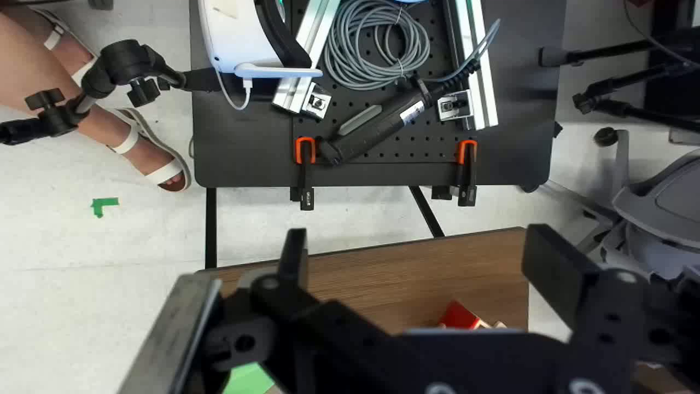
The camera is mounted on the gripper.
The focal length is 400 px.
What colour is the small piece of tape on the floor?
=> Green
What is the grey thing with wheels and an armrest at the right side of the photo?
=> An office chair
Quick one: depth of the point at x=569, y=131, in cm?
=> 149.2
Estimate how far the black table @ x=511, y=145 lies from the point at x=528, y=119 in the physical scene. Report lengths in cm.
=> 5.3
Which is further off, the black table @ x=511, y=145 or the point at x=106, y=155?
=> point at x=106, y=155
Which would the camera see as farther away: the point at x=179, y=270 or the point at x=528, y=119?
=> point at x=179, y=270
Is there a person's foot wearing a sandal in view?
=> Yes, a sandaled foot is visible at the left.
